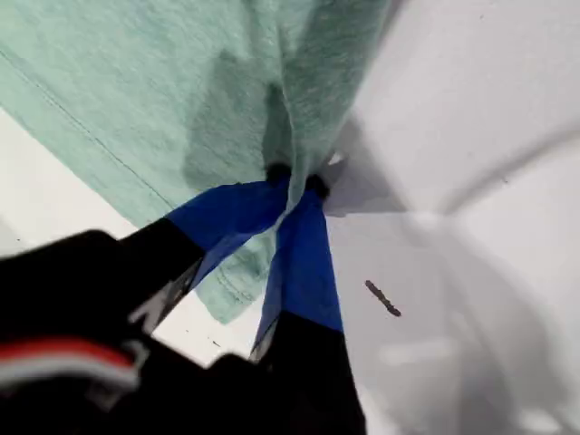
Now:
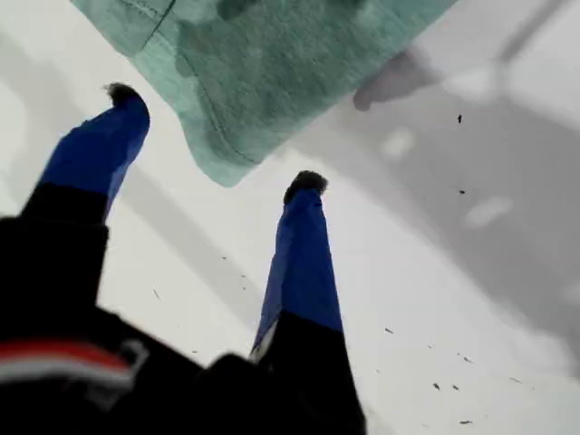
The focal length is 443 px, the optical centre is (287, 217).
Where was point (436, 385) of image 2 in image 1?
hidden
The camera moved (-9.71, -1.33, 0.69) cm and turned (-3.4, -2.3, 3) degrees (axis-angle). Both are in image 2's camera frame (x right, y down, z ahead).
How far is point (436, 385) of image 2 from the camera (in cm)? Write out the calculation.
Match in image 1: hidden, so can't triangulate
Depth ~ 22.8 cm
